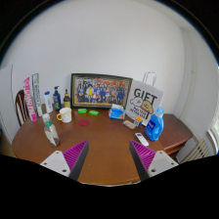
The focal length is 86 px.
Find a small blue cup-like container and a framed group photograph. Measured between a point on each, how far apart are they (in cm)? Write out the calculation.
Small blue cup-like container: pixel (116, 112), depth ≈ 73.6 cm
Framed group photograph: pixel (100, 91), depth ≈ 81.2 cm
Offset across the image ≈ 25.5 cm
Depth offset = 81.2 − 73.6 = 7.6 cm
Straight-line distance = √(offset across the image² + depth offset²) = √(25.5² + 7.6²) = 26.6 cm
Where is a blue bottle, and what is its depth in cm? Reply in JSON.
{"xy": [154, 123], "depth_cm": 52.8}
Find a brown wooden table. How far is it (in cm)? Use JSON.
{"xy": [103, 137], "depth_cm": 53.9}
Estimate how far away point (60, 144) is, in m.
0.418
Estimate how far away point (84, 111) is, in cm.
75.6
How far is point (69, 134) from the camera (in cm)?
50.7
